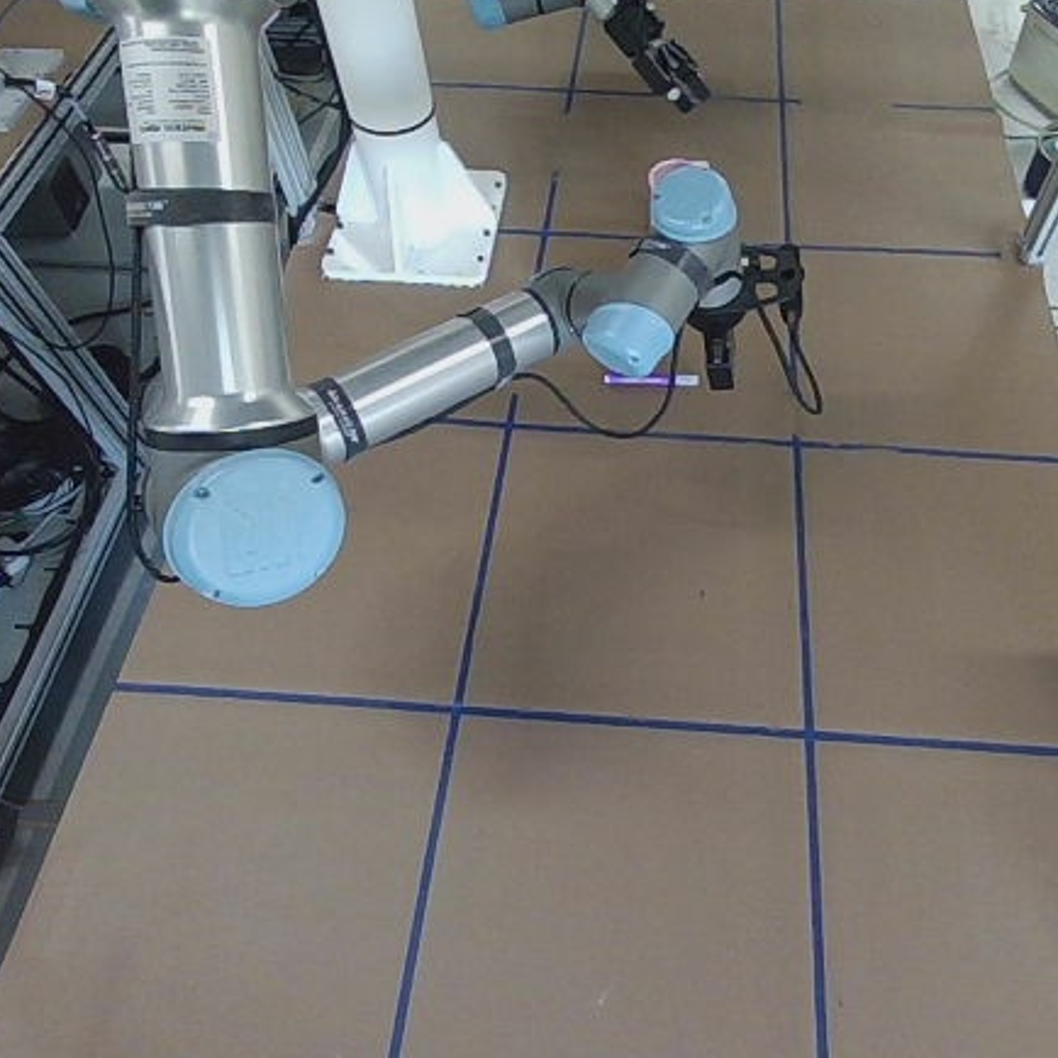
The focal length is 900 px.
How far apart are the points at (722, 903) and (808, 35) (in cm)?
163.4
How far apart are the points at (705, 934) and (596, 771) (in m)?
0.194
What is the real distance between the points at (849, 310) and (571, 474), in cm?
51.7
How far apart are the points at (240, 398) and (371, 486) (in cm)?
59.2
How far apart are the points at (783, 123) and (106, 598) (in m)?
1.763
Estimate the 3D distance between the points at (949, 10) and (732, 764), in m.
1.662
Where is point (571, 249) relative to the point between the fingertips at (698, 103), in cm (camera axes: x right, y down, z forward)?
-19.8, 19.8, 9.9
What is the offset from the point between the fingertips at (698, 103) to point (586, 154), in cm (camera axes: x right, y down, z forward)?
-18.0, -0.4, 24.1
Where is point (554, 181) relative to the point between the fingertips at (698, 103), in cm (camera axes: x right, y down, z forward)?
-23.3, 5.6, 20.1
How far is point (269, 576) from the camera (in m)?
0.628
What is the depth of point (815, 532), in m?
1.156
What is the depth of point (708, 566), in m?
1.131
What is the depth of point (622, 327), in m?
0.809
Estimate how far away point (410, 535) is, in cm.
115.4
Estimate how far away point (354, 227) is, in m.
1.463
